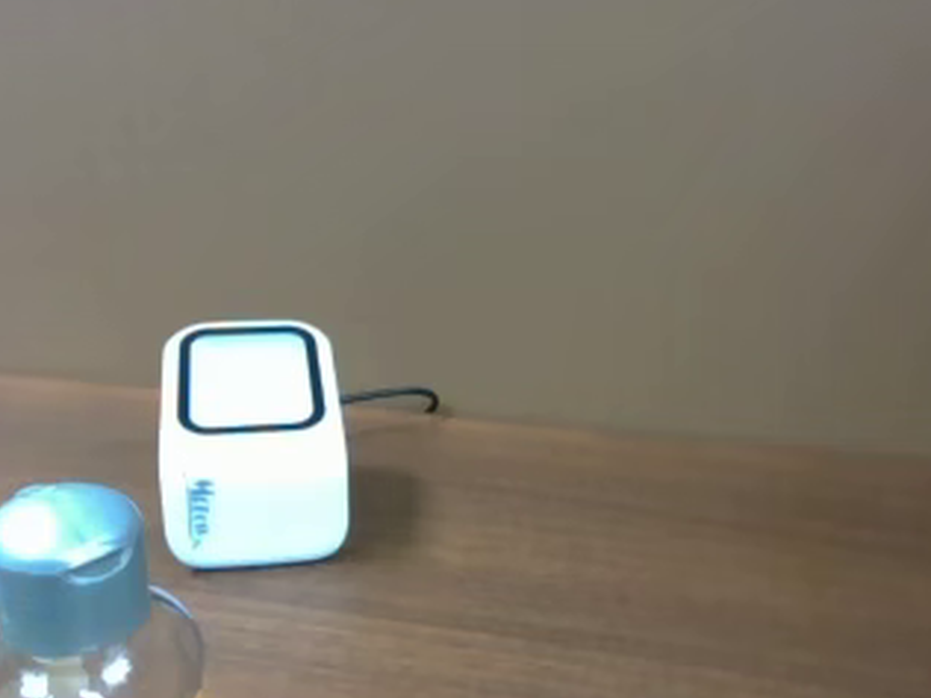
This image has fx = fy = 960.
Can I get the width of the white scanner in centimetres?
My estimate is 8.8 centimetres.
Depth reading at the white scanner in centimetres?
Around 45.6 centimetres.
